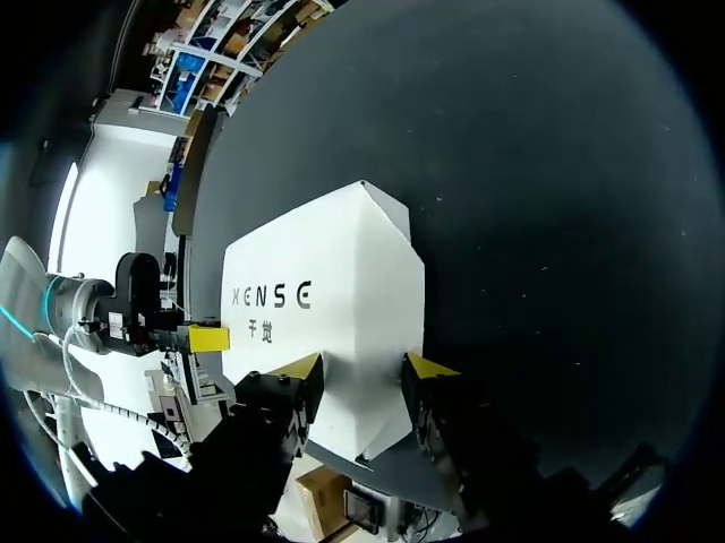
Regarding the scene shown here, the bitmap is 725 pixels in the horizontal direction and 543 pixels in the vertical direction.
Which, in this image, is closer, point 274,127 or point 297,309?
point 297,309

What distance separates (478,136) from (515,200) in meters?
0.045

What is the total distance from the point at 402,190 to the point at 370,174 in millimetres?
31

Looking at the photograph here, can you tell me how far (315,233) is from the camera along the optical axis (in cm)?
12.3

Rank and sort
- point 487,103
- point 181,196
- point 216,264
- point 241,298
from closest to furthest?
point 487,103 → point 241,298 → point 216,264 → point 181,196

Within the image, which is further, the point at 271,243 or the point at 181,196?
the point at 181,196

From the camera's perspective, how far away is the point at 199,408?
2.229 metres

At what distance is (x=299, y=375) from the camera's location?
0.277 feet

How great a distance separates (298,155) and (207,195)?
453mm

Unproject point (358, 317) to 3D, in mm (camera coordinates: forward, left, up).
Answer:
(101, 3, -19)

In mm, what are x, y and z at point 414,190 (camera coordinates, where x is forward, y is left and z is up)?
(134, -29, 48)

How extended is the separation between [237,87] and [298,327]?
12.268 feet

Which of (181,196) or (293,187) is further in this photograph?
(181,196)

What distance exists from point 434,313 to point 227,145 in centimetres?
60.1

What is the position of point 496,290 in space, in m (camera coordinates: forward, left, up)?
(0.101, -0.063, -0.009)

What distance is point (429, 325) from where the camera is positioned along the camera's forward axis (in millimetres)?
122

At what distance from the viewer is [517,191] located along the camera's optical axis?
3.76 inches

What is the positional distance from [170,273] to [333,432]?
56.32 inches

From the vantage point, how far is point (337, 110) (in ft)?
0.616

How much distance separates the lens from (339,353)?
0.339 ft

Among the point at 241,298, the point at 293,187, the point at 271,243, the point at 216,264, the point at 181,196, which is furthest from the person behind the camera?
the point at 181,196

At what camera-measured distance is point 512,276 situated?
0.316 feet

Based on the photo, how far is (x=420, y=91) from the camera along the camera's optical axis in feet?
0.432
